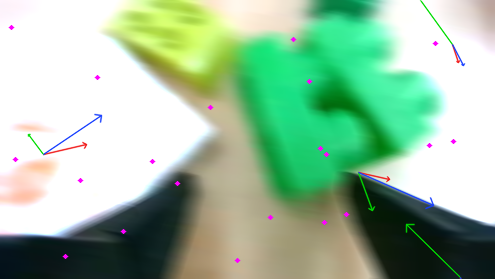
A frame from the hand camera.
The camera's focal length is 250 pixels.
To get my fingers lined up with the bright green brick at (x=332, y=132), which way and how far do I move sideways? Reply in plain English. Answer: Around 0.020 meters right.
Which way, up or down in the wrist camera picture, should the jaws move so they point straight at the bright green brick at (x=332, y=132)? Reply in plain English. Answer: The gripper should go up.
